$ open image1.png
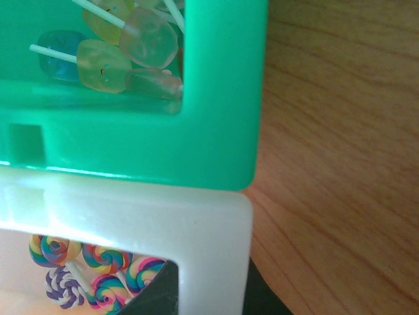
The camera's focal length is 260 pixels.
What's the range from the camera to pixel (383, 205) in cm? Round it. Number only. 7
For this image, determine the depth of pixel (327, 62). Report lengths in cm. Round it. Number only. 7
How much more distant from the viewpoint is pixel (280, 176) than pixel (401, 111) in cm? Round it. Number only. 3
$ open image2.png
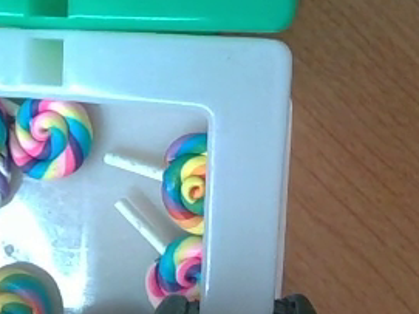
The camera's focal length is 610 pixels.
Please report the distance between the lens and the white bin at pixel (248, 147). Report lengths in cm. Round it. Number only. 8
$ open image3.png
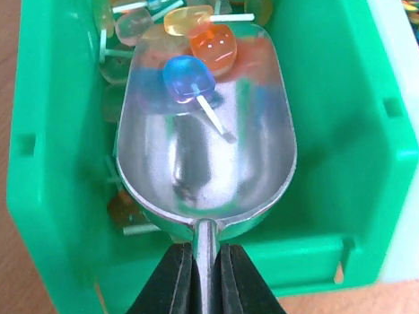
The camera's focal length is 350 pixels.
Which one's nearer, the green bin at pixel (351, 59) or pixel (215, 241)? pixel (215, 241)
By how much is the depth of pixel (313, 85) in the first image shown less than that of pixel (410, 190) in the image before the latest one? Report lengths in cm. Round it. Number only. 7
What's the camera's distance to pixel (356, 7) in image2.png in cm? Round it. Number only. 15
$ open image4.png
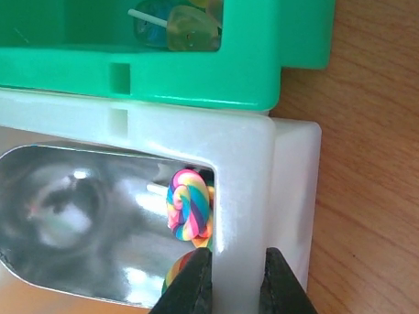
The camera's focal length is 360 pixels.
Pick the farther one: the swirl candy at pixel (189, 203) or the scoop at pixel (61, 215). scoop
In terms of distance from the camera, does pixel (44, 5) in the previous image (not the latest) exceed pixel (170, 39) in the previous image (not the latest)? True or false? false
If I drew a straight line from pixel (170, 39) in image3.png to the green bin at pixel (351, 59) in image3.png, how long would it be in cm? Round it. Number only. 8
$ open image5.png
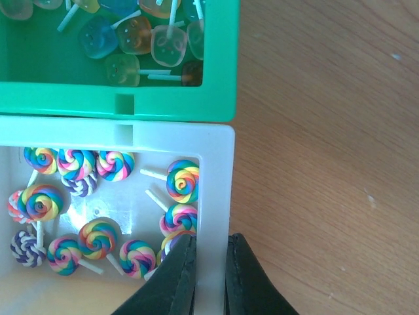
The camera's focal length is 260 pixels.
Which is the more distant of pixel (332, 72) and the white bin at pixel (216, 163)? pixel (332, 72)
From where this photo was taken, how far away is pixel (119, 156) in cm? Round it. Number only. 16
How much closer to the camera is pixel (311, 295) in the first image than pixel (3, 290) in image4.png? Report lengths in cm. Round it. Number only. 10
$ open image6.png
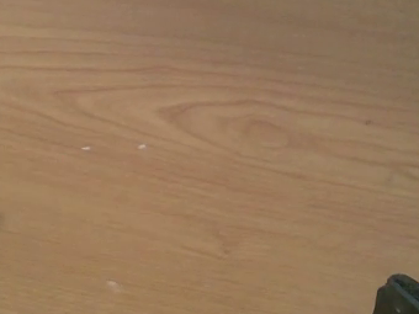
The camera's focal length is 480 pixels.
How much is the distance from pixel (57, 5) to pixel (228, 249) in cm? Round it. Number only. 20
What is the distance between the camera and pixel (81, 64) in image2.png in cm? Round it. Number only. 8
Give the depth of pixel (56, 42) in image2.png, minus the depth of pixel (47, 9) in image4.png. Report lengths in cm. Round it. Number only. -11
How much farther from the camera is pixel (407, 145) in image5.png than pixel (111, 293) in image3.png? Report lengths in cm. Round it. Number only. 3
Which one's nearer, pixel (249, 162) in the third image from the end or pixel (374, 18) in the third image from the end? pixel (249, 162) in the third image from the end
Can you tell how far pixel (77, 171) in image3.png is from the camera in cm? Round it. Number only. 12
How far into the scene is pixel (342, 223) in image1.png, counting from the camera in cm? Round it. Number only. 8
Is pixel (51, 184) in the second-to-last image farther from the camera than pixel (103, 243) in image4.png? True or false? true
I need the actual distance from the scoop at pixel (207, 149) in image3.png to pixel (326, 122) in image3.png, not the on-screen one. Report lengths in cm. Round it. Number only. 5
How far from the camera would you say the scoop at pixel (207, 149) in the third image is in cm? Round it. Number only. 13
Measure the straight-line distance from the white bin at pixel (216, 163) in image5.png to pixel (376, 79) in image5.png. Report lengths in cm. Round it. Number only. 13
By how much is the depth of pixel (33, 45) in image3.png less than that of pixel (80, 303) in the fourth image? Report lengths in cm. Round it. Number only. 7
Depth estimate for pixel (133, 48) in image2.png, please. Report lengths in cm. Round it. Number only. 8
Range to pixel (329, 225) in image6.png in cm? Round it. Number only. 30
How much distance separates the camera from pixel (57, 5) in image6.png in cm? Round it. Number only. 32
